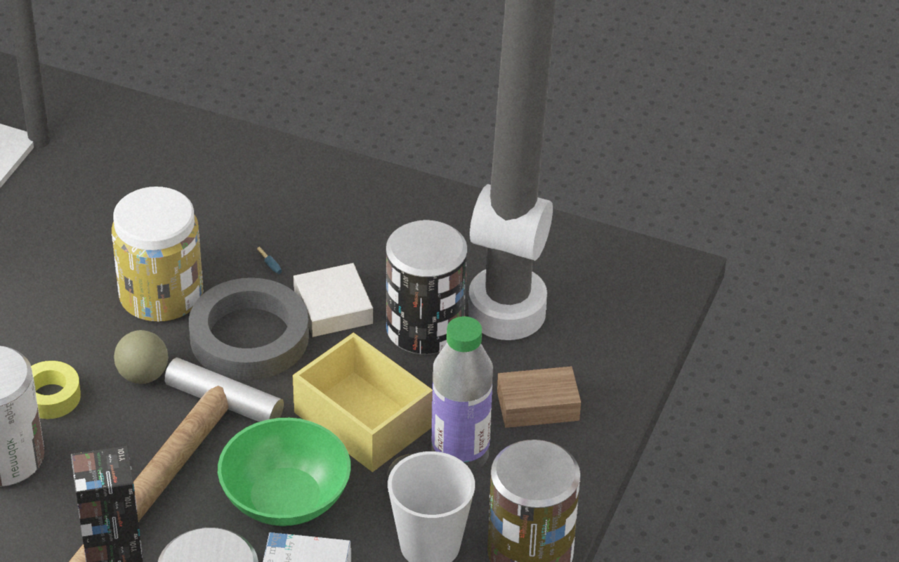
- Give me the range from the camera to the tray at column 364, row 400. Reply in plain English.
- Looks like 2.14m.
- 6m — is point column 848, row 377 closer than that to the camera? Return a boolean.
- True
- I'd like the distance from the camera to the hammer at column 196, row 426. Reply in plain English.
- It's 2.08m away.
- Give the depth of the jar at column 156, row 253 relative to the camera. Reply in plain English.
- Depth: 2.14m.
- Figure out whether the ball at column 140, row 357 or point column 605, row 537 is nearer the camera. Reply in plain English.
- the ball at column 140, row 357
